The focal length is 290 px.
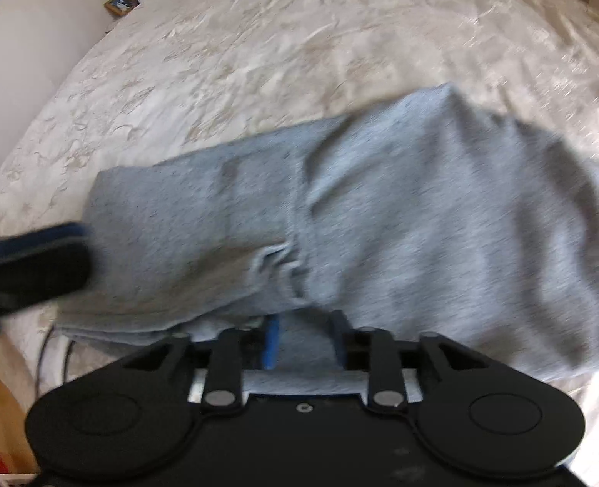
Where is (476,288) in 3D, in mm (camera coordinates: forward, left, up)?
(152, -109, -27)

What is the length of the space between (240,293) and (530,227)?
21.9 centimetres

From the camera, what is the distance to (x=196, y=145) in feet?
0.87

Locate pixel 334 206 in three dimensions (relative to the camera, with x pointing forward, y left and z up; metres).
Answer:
(0.185, -0.023, 0.024)

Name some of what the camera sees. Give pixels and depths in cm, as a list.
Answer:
- cream embroidered bedspread (228, 67): 31.9 cm

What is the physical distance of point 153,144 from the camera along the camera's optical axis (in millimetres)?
284

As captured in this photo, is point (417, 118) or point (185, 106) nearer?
point (417, 118)

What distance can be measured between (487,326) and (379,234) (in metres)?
0.09

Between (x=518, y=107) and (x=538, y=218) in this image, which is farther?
(x=518, y=107)

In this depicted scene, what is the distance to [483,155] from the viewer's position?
20.2 cm

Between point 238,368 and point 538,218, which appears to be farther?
point 538,218

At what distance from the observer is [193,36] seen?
1.304 feet

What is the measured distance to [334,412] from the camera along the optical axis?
55 mm

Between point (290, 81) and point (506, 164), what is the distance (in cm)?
23.7

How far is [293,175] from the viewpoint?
204mm

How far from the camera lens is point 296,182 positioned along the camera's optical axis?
19.8cm

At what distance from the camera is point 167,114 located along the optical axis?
30.3cm

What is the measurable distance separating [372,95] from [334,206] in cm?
15.4
